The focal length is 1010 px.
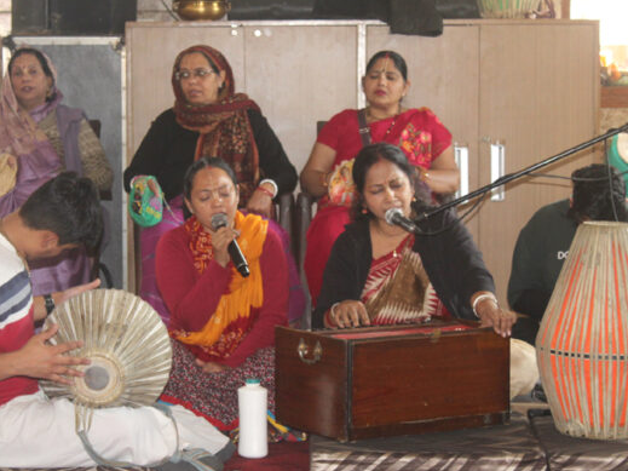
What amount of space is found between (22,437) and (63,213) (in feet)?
1.97

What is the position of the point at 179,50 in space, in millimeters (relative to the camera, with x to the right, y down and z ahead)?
(-703, -970, 5294)

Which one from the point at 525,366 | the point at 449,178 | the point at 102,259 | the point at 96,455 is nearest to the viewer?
the point at 96,455

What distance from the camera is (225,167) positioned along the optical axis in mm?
3652

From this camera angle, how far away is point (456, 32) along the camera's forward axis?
17.5ft

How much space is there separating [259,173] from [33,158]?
1169 mm

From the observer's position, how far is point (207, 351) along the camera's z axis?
140 inches

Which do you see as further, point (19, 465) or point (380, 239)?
point (380, 239)

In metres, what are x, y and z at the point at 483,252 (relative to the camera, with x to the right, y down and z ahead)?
(0.89, 0.09, 5.35)

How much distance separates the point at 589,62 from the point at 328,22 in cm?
138

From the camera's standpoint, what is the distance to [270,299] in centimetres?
357

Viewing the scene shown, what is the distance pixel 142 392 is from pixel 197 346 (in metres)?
0.78

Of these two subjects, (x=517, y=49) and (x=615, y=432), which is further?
(x=517, y=49)

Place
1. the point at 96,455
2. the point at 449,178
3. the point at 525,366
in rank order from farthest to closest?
1. the point at 449,178
2. the point at 525,366
3. the point at 96,455

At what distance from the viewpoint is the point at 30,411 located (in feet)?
8.75

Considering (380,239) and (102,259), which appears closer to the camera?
(380,239)

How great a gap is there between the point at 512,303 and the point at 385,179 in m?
1.06

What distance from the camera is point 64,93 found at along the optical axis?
5448 mm

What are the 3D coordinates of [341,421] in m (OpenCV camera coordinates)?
(0.08, 0.53, 2.90)

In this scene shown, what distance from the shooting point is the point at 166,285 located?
11.8ft

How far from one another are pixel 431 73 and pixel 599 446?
9.34ft

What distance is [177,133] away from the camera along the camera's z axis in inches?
189

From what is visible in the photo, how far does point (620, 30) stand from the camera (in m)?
6.15
